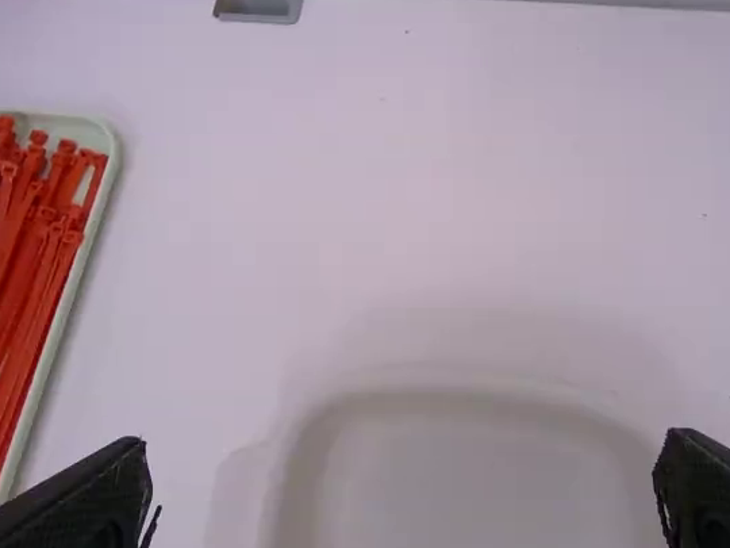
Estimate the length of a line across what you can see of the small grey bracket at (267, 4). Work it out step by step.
True size ~ 6.7 cm
Edges: (215, 3), (302, 5)
Apparent size = sqrt((302 - 215)**2 + (5 - 3)**2) = 87 px
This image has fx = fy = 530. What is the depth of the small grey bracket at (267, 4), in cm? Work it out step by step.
Depth = focal length * true size / apparent size = 530 * 6.7 / 87 = 40.8 cm
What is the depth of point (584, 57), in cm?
35.7
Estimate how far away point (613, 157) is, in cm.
33.1
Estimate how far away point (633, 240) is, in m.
0.312
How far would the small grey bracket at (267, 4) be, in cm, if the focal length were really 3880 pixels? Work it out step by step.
Depth = focal length * true size / apparent size = 3880 * 6.7 / 87 = 298.8 cm
